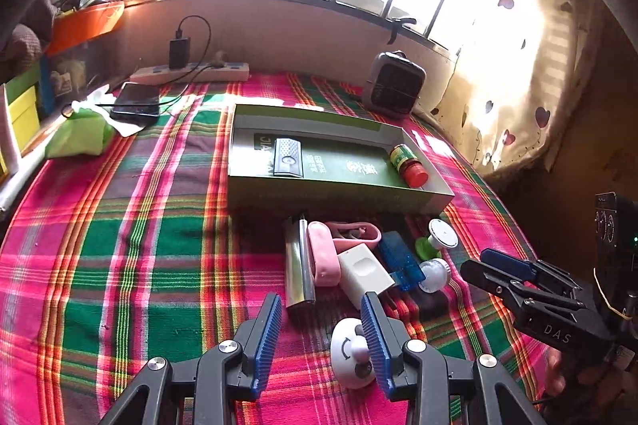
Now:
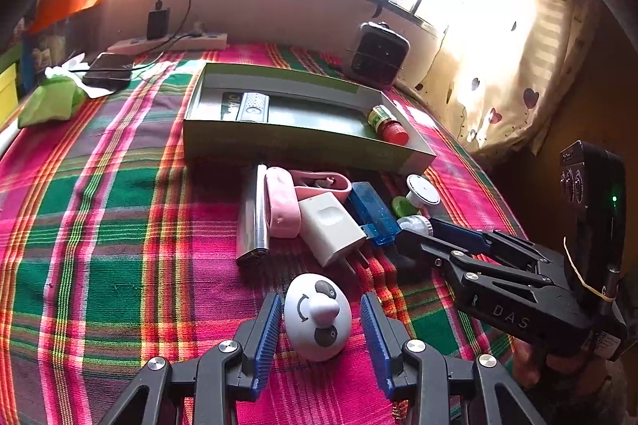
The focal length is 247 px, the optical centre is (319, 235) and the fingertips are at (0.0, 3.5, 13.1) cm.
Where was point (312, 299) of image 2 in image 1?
[353, 341]
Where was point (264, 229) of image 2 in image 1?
[310, 282]
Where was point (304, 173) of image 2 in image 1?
[339, 225]
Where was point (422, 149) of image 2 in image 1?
[442, 190]
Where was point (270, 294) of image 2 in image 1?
[315, 335]
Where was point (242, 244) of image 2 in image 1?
[291, 294]
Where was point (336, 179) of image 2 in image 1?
[367, 229]
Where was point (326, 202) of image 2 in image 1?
[361, 254]
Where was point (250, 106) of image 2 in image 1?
[285, 155]
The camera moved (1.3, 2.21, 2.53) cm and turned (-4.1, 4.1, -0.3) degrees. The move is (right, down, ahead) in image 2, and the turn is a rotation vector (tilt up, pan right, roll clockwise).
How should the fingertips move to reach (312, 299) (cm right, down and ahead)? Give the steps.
Match in image 1: (353, 341)
Lens distortion: too large to triangulate
Estimated depth ≈ 11.3 cm
Right of the camera = (x - centre x) * depth / focal length = (312 - 319) * 11.3 / 247 = -0.3 cm
Down from the camera = (y - centre y) * depth / focal length = (299 - 235) * 11.3 / 247 = 2.9 cm
From the fingertips = (right, down, depth) - fingertips = (-0.3, 2.9, 11.3) - (0.0, 3.5, 13.1) = (-0.3, -0.6, -1.8) cm
If I closed now, would that point be between the fingertips? yes
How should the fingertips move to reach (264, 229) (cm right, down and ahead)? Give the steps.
Match in image 1: (310, 282)
Lens distortion: small
Corrected for the turn = (310, 282) rotated by (4.1, -4.1, 0.3) degrees = (292, 264)
Parallax in y = 264 - 229 = 35 px
Pixels from centre = 264 - 235 = 29 px
Depth = (focal length * move down - pixels from centre * move ahead) / parallax = (247 * 2.21 - 29 * 2.53) / 35 = (545.87 - 73.37) / 35 = 472.5 / 35 = 13.5 cm
Right of the camera = (x - centre x) * depth / focal length = (264 - 319) * 13.5 / 247 = -3.0 cm
Down from the camera = (y - centre y) * depth / focal length = (229 - 235) * 13.5 / 247 = -0.3 cm
From the fingertips = (right, down, depth) - fingertips = (-3.0, -0.3, 13.5) - (0.0, 3.5, 13.1) = (-3.0, -3.8, 0.4) cm
If I closed now, would that point be between the fingertips? no
